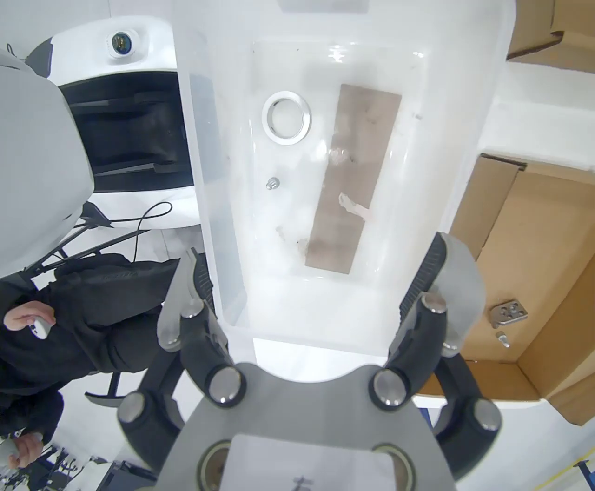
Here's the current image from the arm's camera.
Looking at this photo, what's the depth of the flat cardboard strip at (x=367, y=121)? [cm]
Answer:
22.3
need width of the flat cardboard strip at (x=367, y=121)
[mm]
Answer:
58
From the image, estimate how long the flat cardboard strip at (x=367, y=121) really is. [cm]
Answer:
21.4
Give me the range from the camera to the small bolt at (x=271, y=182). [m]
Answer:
0.252
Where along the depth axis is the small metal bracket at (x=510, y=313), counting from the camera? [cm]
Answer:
29.0
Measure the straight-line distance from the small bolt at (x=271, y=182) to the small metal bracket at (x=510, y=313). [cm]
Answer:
35.6
